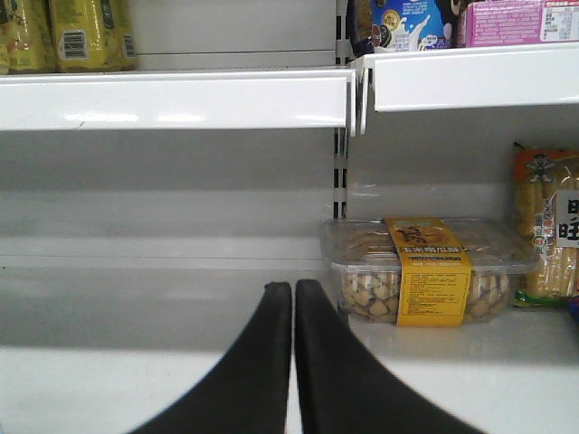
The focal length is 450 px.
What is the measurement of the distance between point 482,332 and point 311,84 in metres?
0.397

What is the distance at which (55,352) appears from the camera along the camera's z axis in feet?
1.661

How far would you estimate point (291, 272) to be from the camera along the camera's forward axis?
0.669 metres

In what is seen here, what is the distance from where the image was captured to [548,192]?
0.548 m

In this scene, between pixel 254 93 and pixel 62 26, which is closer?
pixel 254 93

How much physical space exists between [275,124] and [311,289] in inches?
6.17

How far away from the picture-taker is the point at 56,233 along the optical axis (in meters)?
0.698

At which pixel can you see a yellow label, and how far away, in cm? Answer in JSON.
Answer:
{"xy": [425, 271], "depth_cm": 47.7}

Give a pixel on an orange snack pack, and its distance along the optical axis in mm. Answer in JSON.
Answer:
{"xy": [542, 226], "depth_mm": 545}

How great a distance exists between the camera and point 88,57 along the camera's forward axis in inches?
18.78

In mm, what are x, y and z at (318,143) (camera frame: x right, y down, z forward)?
(41, -82, 612)

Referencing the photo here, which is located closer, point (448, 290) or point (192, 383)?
point (192, 383)

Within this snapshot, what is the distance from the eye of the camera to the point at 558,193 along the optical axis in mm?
546

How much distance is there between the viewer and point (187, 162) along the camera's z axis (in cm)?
63.8

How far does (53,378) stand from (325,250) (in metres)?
0.318

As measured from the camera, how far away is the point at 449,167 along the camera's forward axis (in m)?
0.604

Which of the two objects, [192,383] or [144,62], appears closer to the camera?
[192,383]

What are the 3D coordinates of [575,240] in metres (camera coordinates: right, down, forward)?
(0.346, 0.046, 0.541)

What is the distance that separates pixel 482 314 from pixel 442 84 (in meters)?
0.364
